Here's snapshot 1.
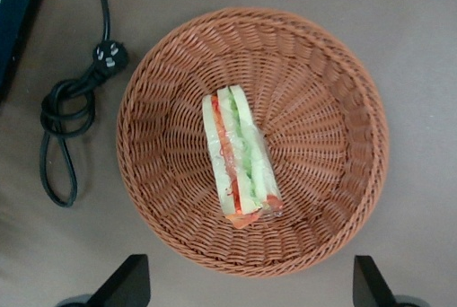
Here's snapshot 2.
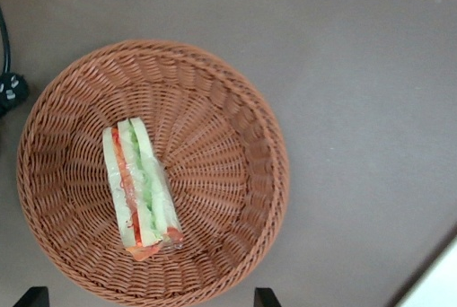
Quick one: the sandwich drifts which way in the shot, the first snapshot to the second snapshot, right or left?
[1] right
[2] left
2
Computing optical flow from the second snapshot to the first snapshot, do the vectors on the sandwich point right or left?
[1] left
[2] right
2
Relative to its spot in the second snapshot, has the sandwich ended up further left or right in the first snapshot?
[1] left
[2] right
2
